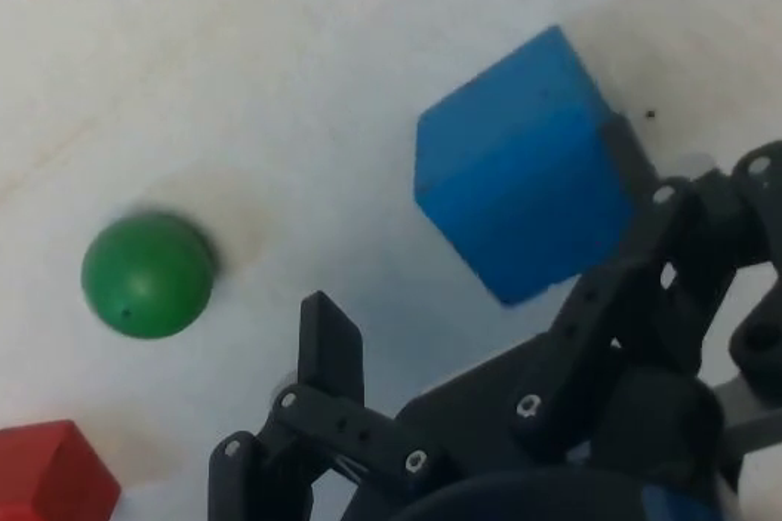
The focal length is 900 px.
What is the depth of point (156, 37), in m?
0.273
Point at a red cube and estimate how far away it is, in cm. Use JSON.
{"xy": [27, 502], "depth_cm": 36.4}
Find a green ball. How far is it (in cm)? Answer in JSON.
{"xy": [148, 270], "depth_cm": 29.0}
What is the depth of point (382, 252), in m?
0.318
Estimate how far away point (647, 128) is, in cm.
27.6
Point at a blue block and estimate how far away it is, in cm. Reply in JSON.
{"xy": [522, 184], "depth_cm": 22.2}
